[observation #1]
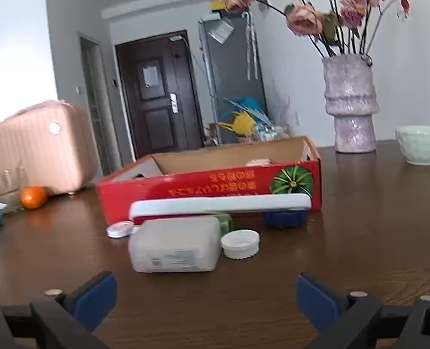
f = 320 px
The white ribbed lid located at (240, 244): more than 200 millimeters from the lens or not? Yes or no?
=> yes
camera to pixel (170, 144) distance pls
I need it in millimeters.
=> 5125
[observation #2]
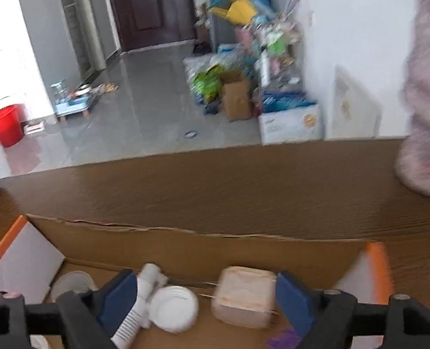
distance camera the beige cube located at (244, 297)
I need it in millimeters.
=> 232
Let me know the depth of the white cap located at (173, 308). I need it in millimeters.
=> 247
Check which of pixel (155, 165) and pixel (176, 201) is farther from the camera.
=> pixel (155, 165)
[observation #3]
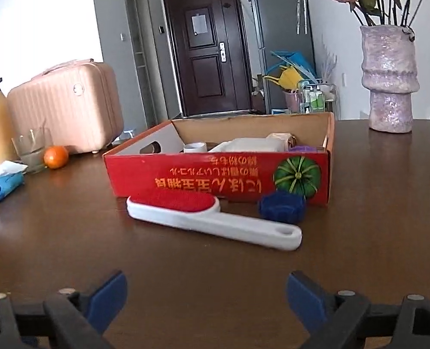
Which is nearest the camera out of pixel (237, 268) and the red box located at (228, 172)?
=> pixel (237, 268)
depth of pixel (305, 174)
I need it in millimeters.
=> 368
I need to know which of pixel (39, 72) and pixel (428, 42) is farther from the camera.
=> pixel (39, 72)
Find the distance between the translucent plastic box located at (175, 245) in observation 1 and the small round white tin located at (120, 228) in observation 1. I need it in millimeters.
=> 169
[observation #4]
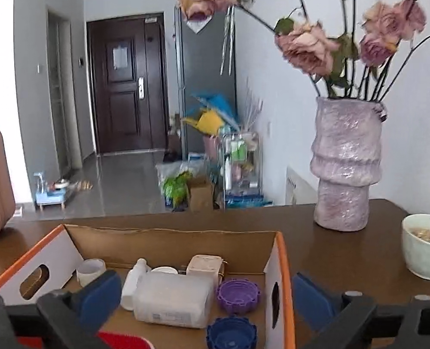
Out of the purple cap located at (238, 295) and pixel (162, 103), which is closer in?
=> purple cap located at (238, 295)
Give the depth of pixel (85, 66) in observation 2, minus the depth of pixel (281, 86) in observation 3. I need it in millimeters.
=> 618
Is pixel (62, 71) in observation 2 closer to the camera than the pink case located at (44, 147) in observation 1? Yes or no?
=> no
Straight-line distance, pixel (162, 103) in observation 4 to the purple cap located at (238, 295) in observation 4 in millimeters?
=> 4594
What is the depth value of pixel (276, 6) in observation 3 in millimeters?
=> 2846
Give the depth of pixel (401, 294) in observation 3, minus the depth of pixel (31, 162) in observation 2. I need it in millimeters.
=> -1911
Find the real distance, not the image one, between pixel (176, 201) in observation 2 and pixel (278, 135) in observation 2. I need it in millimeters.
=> 1277
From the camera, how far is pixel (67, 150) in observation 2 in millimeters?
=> 2180
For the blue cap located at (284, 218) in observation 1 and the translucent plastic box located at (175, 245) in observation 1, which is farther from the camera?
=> blue cap
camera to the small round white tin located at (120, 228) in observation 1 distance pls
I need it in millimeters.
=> 439
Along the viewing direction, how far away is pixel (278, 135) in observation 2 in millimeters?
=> 1586
